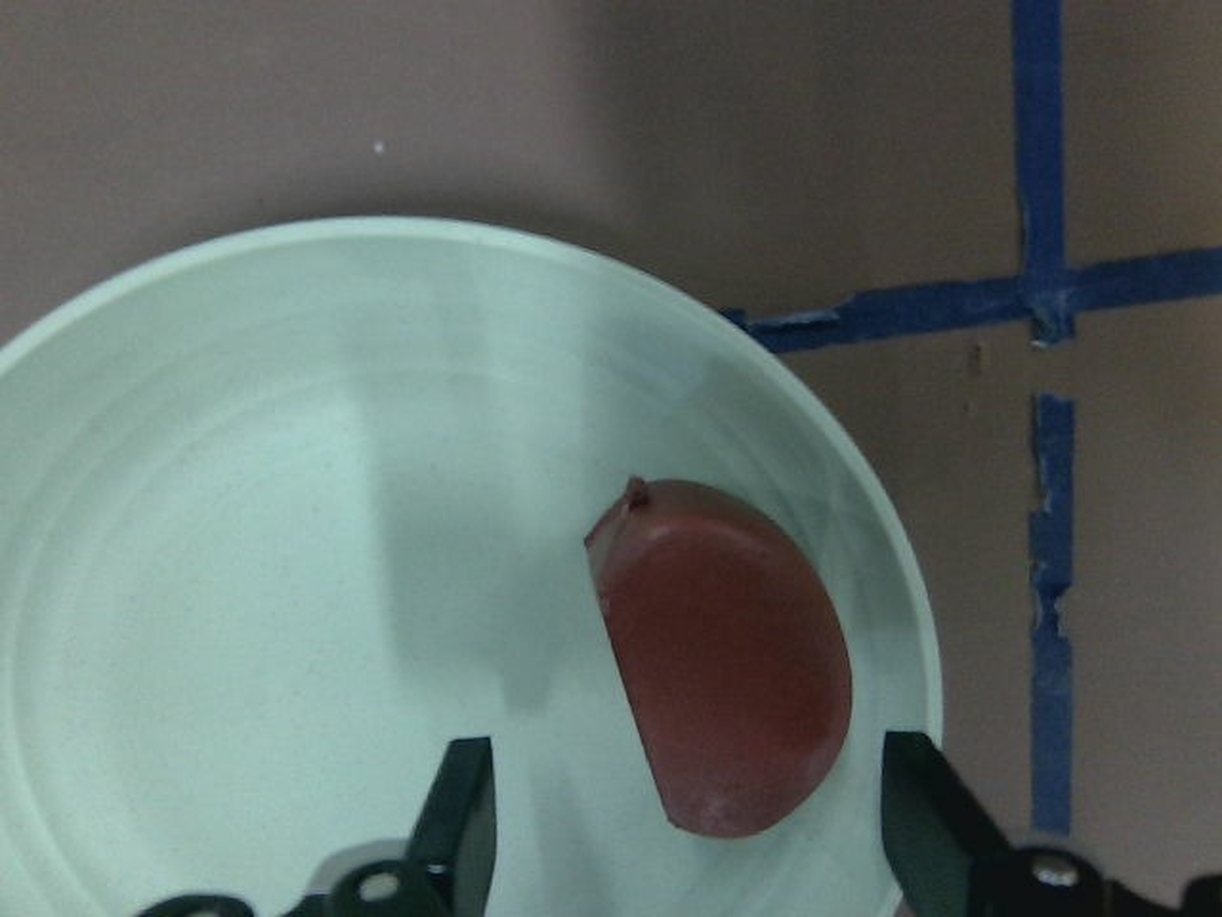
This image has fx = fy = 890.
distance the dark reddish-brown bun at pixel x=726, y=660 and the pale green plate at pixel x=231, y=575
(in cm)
9.7
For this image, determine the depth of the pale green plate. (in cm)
17.3
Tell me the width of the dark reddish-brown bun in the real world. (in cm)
3.8
